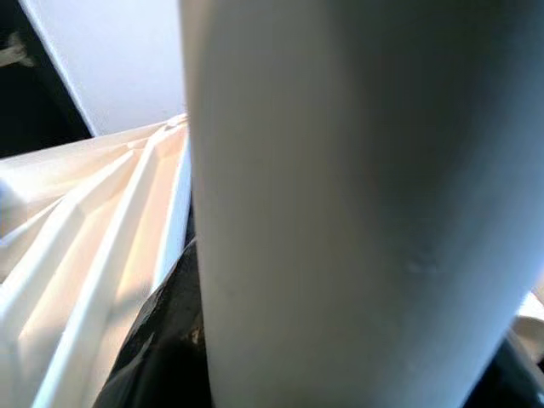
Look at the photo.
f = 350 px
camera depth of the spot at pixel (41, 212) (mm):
346
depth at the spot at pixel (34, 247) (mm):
301
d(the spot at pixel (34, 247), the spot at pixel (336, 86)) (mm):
339
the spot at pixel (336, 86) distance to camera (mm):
46
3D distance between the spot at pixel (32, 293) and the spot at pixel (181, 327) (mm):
249
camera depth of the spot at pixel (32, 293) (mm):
251
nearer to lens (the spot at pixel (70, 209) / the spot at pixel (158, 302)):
spot at pixel (158, 302)
